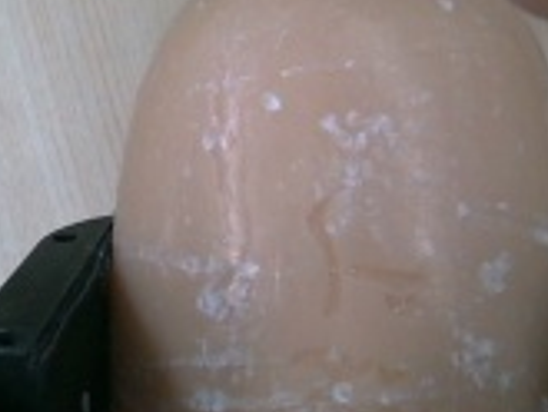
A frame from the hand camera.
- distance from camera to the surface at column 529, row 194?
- The depth of the surface at column 529, row 194 is 2.9 inches.
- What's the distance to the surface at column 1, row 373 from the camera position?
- The camera sees the surface at column 1, row 373 at a depth of 2.5 inches.
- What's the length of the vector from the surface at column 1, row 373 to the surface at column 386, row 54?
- distance from the surface at column 1, row 373 to the surface at column 386, row 54 is roughly 1.8 inches
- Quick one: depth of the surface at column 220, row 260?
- By my estimate, the surface at column 220, row 260 is 2.7 inches from the camera.
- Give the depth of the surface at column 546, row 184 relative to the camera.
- In this image, the depth of the surface at column 546, row 184 is roughly 3.0 inches.
